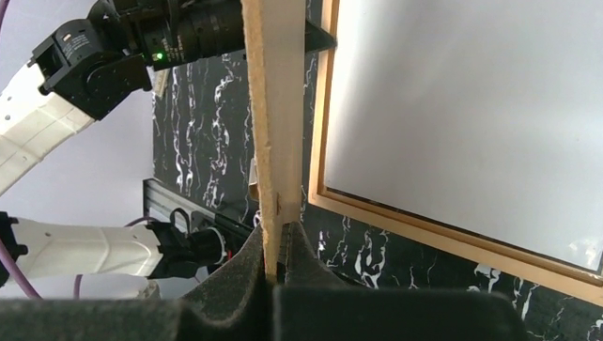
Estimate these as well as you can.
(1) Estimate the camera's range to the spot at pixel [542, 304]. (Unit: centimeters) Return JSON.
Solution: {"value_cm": 35.9}
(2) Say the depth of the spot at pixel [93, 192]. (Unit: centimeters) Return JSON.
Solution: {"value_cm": 85.4}
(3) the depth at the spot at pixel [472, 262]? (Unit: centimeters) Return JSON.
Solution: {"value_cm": 40.0}
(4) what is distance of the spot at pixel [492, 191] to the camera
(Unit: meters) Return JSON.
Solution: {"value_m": 0.381}
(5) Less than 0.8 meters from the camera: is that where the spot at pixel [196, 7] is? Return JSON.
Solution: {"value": true}
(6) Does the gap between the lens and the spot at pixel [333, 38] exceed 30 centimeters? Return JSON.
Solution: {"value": true}
